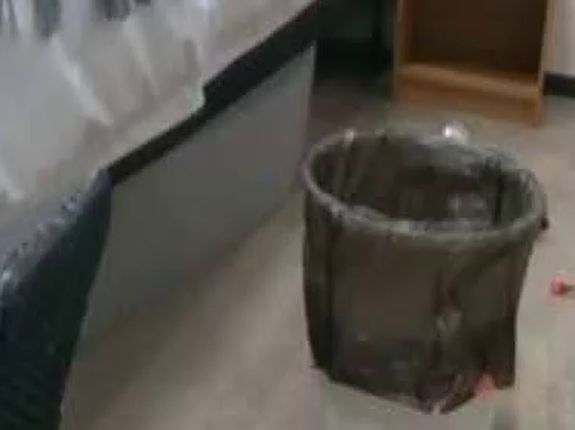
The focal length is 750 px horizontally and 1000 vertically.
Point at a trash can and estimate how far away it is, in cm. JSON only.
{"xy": [425, 244], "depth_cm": 66.5}
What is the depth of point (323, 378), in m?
0.757
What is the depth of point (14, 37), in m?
0.619
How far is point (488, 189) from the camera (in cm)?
84.8
